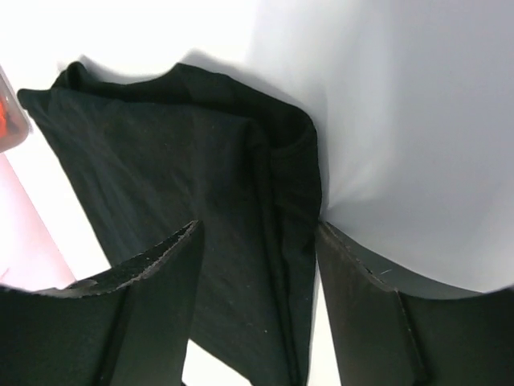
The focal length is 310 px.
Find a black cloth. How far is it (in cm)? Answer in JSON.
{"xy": [181, 146], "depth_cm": 16.8}
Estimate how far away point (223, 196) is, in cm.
16.1
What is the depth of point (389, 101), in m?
0.112
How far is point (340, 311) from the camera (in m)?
0.113
